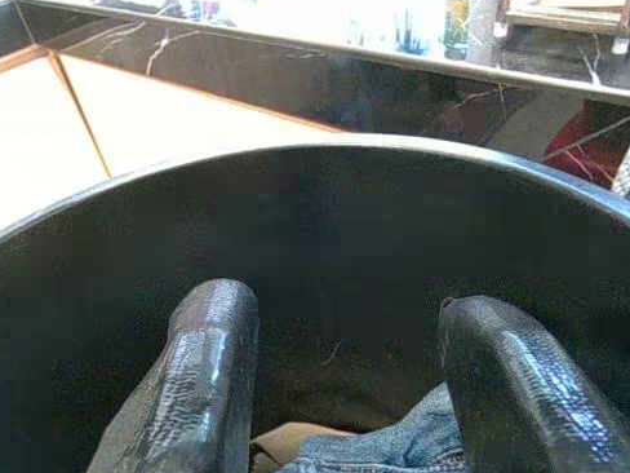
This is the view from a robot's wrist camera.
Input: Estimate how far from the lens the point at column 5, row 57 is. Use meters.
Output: 1.045 meters
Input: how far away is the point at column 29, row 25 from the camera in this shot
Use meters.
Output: 1.056 meters
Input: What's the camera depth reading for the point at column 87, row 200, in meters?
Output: 0.211 meters
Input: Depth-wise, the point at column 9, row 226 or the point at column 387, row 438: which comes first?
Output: The point at column 9, row 226
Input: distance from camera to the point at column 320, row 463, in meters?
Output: 0.247 meters
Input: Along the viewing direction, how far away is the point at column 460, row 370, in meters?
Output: 0.090 meters
